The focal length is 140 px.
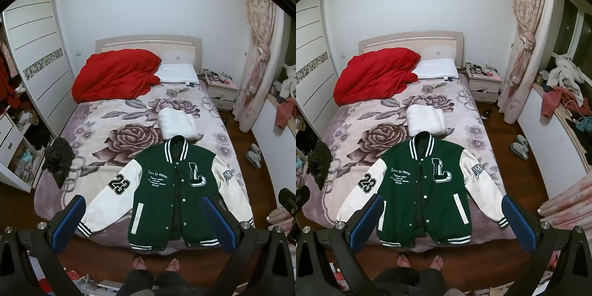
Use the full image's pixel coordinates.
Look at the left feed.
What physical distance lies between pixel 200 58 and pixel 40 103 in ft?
7.056

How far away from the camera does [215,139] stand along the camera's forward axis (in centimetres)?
103.0

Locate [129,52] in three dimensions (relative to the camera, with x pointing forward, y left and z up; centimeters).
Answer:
(134.3, 19.8, 109.9)

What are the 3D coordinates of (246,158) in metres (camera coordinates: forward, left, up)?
(1.431, -1.211, -0.120)

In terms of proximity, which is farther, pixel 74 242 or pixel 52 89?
pixel 52 89

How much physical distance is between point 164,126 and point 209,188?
0.516 metres

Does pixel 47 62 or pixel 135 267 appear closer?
pixel 135 267

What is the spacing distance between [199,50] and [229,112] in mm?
1060

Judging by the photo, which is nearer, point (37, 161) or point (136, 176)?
point (136, 176)

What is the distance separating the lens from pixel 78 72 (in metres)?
1.826

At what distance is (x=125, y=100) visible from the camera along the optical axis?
135.8cm

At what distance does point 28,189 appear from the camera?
116.4 centimetres

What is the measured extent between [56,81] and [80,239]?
190.4 centimetres

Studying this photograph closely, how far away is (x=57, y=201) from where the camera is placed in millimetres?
743

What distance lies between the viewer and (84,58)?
165.7cm

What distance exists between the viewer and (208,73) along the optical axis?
67.50 inches

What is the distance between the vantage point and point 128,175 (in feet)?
2.687

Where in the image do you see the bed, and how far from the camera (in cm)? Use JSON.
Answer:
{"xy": [101, 127], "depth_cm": 112.9}
